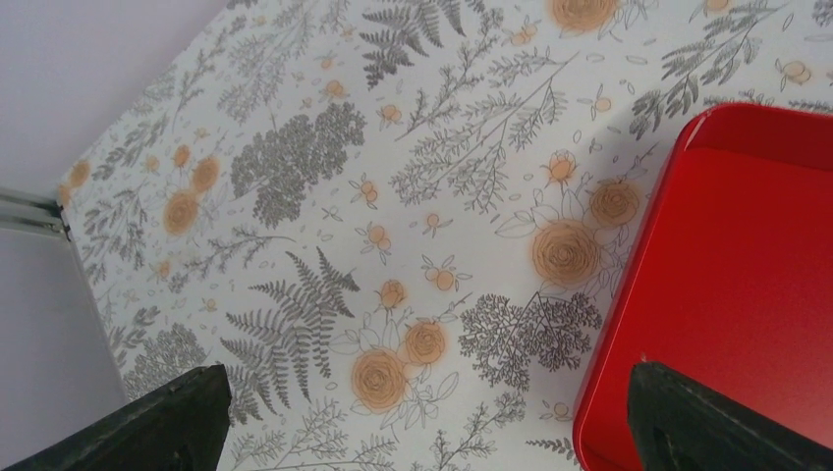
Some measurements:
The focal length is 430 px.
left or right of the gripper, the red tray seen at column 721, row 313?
Right.

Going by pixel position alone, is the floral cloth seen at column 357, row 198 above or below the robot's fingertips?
Above.

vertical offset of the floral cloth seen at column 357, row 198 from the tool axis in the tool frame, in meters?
Down by 0.038 meters.

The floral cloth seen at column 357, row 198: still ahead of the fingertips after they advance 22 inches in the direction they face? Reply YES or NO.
NO.

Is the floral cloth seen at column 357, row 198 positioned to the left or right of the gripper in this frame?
Left.

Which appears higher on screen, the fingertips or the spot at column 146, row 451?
The fingertips.

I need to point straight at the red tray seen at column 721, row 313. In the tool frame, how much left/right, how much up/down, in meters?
Right by 0.158 meters / down by 0.061 meters.

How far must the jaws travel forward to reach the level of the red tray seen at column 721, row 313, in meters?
About 0.115 meters.

